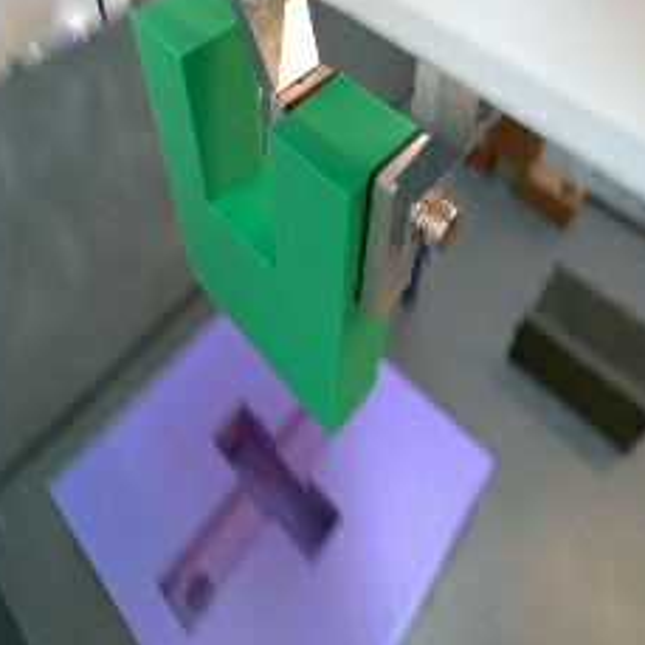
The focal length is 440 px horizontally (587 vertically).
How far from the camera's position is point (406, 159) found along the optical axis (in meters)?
0.117

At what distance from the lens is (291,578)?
282 mm

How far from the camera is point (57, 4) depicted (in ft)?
2.511

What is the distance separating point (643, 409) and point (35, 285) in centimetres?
51.3

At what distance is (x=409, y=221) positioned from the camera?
0.367 feet

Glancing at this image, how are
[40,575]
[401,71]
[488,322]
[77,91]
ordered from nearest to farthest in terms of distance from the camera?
[40,575] → [77,91] → [488,322] → [401,71]

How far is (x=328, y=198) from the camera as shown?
117mm

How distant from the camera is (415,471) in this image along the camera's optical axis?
319 millimetres

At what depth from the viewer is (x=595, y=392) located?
38.1 centimetres

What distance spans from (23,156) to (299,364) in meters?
0.336

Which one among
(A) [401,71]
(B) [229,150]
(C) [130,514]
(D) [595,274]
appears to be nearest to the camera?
(B) [229,150]

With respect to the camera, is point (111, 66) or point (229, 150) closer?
point (229, 150)

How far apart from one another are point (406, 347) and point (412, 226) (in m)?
0.333

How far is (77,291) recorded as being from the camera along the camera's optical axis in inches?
15.50

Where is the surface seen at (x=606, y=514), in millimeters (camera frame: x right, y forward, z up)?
(234, 362, -118)

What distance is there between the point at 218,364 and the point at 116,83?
0.752 feet

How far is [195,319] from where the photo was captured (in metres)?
0.450

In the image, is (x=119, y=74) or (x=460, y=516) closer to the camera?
(x=460, y=516)

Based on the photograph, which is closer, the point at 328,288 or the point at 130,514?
the point at 328,288

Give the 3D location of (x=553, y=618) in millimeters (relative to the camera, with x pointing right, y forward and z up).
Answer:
(171, 323, -164)

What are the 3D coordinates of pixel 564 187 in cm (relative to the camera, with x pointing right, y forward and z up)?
(28.1, 51.8, 11.8)

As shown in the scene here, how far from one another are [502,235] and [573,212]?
78 millimetres

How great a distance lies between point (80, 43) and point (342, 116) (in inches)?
14.90
